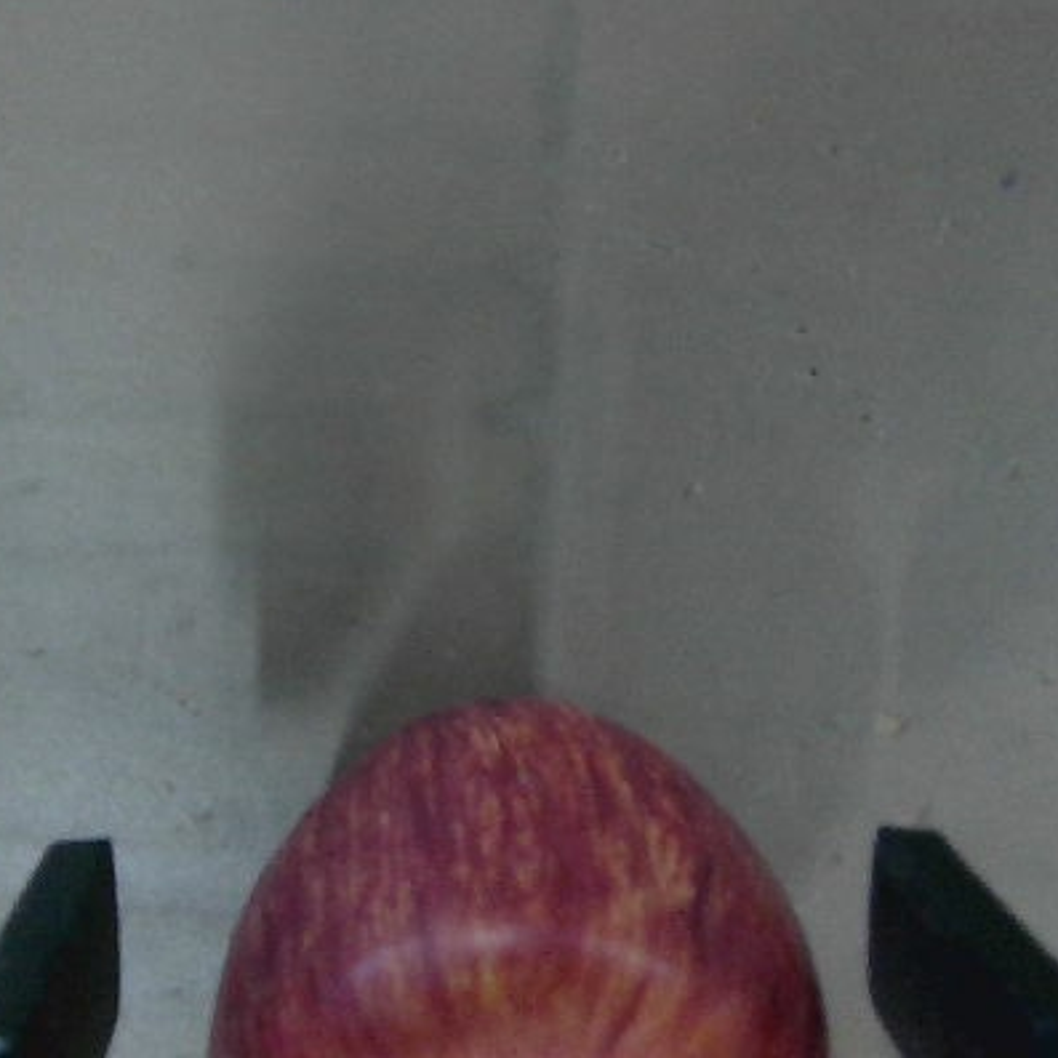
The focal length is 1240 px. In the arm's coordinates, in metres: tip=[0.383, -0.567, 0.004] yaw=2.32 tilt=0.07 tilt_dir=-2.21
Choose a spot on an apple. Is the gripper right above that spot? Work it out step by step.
Apple: pixel (515, 886)
Where the gripper would land: (485, 861)
Error right in the image: about 0.000 m
Error up in the image: about 0.022 m, ignoring height (the point only appears below the landing spot because of the viewpoint)
Image right, in the arm's axes = (cos(yaw), sin(yaw)) = (cos(2.32), sin(2.32)) = (-0.681, 0.732)
Image up, in the arm's axes = (-sin(yaw), cos(yaw)) = (-0.732, -0.681)
Move = error right * image right + error up * image up = 0.000 * (-0.681, 0.732) + 0.022 * (-0.732, -0.681) = (-0.016, -0.015) m
Goal = tip + move = (0.383, -0.567) + (-0.016, -0.015) = (0.367, -0.582) m
Distance to move = sqrt((-0.016)^2 + (-0.015)^2) = 0.022 m
Lined up (within 0.02 m)? 0.022 >= 0.02, so no
